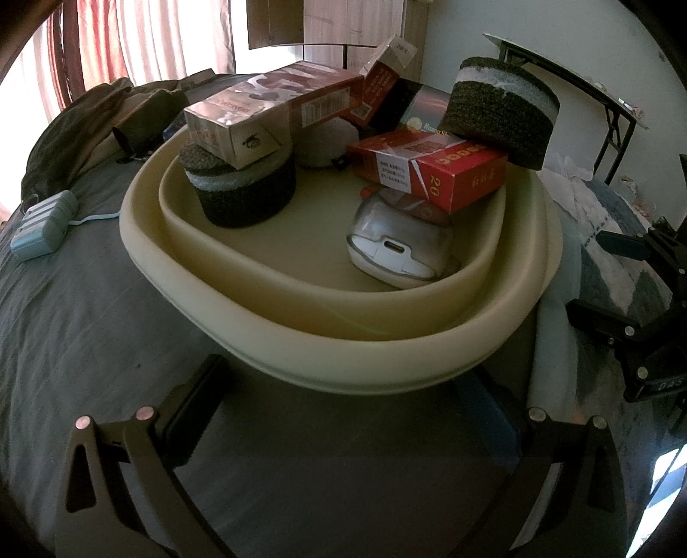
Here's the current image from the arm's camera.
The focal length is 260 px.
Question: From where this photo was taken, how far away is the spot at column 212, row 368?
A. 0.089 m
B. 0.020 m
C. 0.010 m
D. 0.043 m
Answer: A.

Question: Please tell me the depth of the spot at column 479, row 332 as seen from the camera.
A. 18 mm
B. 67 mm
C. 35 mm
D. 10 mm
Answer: B.

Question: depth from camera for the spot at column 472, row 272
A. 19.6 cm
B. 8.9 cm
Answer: B.

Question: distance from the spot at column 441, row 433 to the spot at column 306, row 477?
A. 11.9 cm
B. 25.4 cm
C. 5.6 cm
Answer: C.

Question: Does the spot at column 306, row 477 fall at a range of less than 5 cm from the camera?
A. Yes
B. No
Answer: B.

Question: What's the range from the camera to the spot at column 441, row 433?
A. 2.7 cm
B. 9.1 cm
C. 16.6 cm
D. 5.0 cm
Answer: B.

